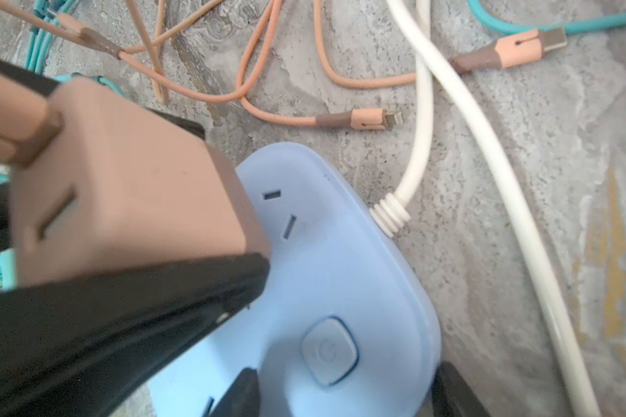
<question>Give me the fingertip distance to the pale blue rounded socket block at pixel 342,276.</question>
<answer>2.9 cm</answer>
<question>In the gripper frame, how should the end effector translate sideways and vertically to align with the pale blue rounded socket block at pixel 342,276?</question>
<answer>right by 0.3 cm, up by 2.5 cm</answer>
